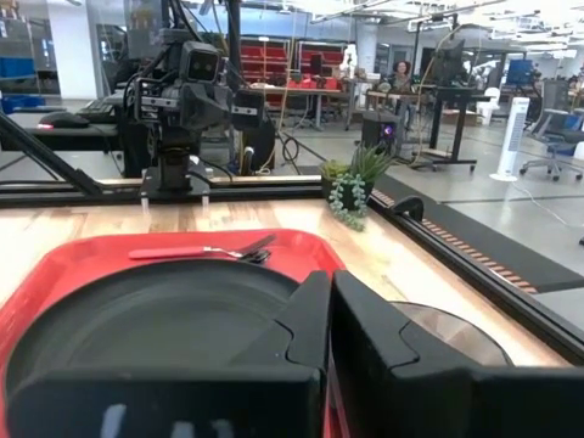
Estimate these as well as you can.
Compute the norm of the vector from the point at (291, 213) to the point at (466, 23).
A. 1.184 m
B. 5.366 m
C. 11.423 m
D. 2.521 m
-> B
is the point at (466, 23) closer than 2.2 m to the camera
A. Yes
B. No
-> B
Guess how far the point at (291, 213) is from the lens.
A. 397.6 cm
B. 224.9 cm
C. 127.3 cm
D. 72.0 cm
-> D
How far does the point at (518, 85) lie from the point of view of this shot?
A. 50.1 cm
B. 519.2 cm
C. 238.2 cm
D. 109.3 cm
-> B
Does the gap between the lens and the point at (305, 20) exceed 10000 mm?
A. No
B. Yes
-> A
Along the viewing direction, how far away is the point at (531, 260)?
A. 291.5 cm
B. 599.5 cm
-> A
